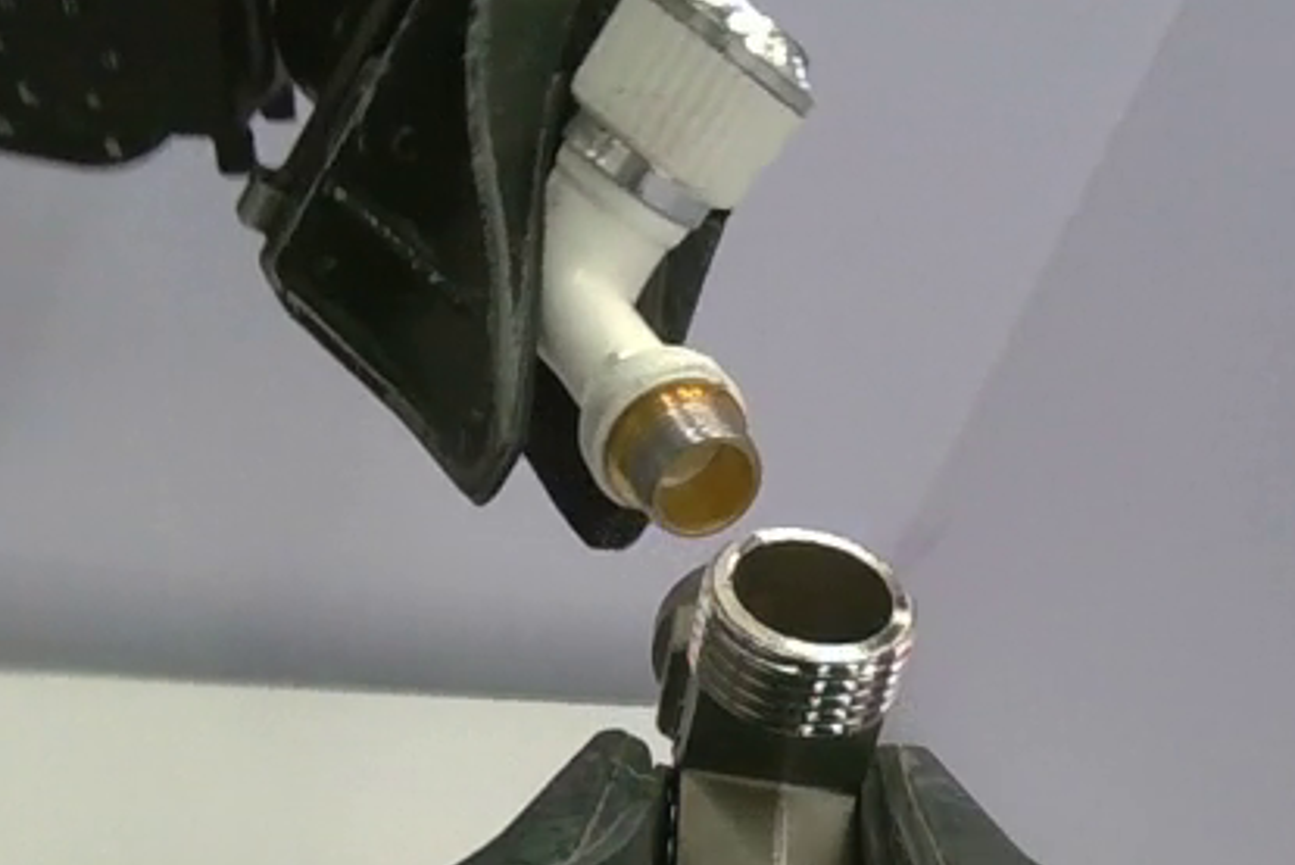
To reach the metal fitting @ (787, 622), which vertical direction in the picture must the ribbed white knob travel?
down

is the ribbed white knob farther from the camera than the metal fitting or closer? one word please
farther

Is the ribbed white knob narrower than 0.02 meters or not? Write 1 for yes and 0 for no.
0

